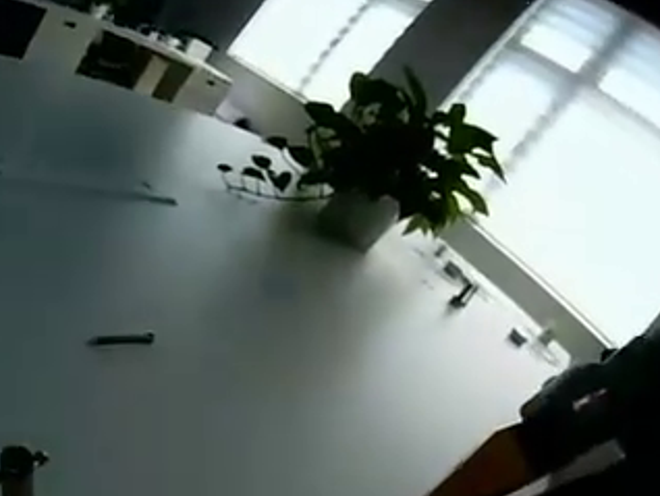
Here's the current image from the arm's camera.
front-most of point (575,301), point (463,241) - point (575,301)
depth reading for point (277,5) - 3.8 m
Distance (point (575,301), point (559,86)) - 1.3 m
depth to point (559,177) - 2.3 m
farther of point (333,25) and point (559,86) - point (333,25)
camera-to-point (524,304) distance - 2.2 m
